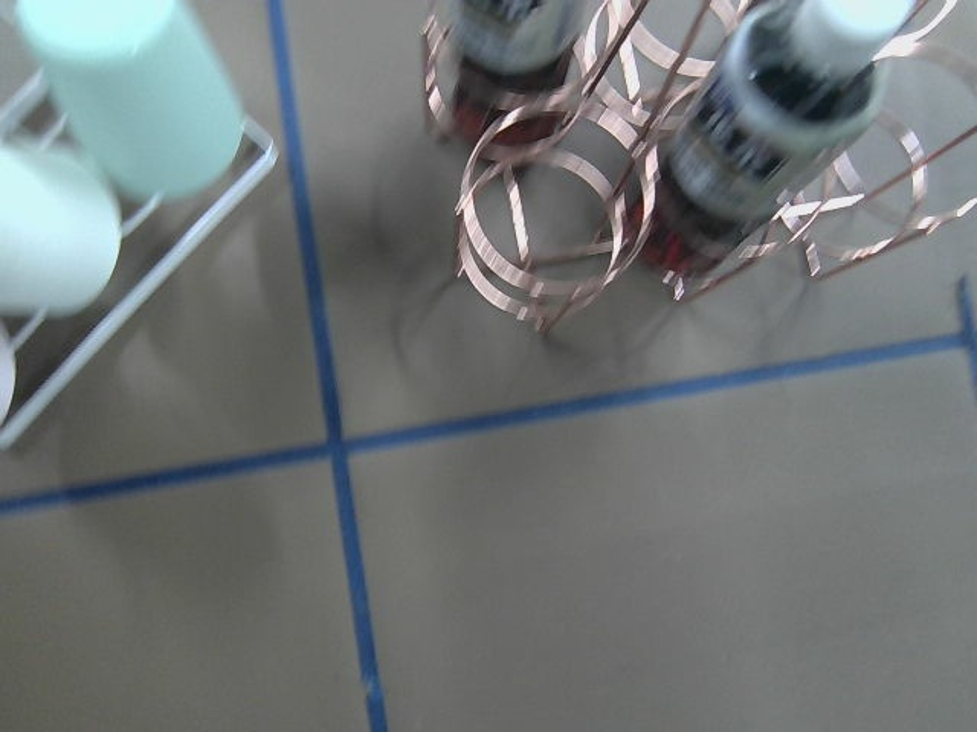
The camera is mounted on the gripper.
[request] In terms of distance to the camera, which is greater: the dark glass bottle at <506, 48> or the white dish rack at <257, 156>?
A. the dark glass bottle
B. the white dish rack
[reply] B
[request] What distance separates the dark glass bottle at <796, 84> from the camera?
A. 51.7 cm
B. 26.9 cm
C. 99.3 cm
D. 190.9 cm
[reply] B
